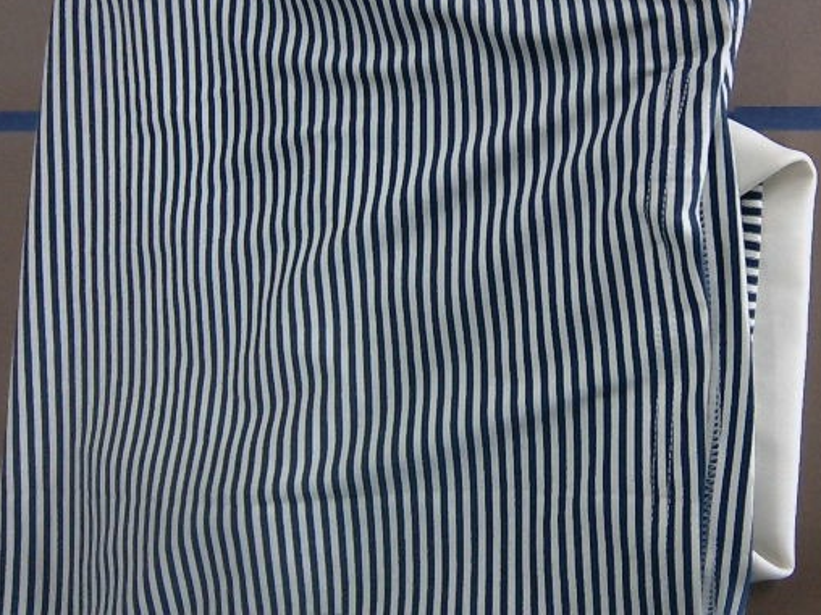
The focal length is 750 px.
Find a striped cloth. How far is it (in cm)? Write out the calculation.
Position in the image: (385, 317)
Edge pixels: (26, 226), (742, 226)
Size in pixels = 742 - 26 = 716 px
True size: about 31.8 cm
Depth = focal length * true size / size in pixels = 750 * 31.8 / 716 = 33.3 cm
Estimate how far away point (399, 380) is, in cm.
31.7
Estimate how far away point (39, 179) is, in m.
0.345
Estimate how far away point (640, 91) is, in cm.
30.0
